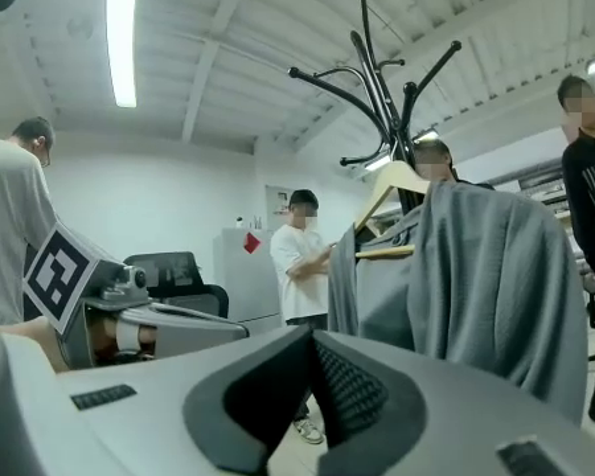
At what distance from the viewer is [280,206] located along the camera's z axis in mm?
2452

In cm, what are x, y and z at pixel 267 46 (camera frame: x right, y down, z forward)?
(-26.1, -155.0, 122.7)

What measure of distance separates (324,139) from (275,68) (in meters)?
1.379

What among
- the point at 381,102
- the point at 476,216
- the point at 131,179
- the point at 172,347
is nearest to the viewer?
the point at 172,347

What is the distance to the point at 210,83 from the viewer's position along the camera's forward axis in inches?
60.43

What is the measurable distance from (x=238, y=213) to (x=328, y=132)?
63.65 inches

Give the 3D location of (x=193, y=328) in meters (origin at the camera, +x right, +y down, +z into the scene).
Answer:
(-0.079, 0.069, 0.136)

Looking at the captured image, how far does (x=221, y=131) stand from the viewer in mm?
2263

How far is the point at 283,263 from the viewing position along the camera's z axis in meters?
1.133

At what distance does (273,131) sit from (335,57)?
1.246 metres

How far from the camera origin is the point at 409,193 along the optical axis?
1.025 feet

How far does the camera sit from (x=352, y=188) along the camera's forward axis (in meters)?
3.432

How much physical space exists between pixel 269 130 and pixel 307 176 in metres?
0.846

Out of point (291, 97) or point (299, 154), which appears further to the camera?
point (299, 154)

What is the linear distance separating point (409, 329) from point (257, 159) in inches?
100.22

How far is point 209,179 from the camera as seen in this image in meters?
2.199

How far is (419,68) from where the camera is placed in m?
1.380

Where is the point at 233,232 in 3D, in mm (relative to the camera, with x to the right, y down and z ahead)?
(-578, -52, 1753)

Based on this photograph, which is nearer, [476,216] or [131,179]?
[476,216]

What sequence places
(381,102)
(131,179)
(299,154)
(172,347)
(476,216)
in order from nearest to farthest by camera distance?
(172,347) < (476,216) < (381,102) < (131,179) < (299,154)

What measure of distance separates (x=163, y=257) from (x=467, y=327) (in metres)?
0.932

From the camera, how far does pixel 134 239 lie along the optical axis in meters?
1.695

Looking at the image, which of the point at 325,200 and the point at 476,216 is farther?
the point at 325,200
